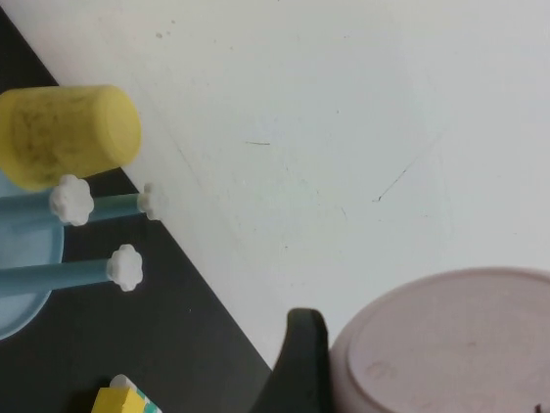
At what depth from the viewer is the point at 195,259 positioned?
777 millimetres

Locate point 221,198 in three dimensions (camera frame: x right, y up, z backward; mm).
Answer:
(-61, 10, -679)

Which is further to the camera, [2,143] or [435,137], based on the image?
[435,137]

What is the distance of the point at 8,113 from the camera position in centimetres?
41.9

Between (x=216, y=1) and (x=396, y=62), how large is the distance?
16.1 centimetres

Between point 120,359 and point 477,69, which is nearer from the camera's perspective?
point 477,69

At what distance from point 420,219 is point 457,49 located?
21.2cm

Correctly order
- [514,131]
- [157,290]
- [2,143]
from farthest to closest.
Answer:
1. [157,290]
2. [514,131]
3. [2,143]

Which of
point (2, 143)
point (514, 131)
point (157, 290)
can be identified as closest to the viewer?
point (2, 143)

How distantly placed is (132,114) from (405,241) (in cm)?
36.7

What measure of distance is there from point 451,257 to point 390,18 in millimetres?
316

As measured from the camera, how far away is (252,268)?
0.77m

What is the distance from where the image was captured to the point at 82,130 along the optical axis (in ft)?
1.33

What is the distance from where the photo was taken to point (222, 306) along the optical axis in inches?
33.61

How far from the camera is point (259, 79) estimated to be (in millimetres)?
550

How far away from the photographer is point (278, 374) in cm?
8.9

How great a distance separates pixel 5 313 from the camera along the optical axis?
482 mm

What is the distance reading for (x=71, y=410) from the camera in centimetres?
54.8

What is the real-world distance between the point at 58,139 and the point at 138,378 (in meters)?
0.33

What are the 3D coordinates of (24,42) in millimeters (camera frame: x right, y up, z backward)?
(-232, 152, -557)

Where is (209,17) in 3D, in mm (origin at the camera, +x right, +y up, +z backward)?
(-55, 162, -510)

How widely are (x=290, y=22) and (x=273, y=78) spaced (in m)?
0.06

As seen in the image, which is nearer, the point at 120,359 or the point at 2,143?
the point at 2,143
